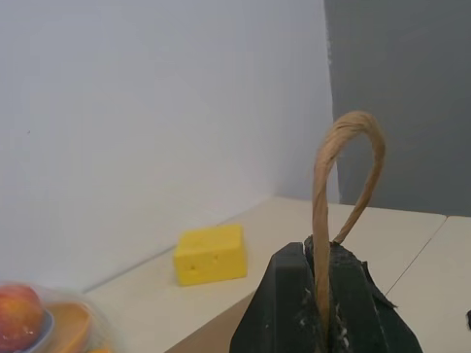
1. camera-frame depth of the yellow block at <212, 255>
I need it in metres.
About 0.541 m from the camera.
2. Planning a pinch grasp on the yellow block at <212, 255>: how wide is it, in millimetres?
Looks like 103 mm.
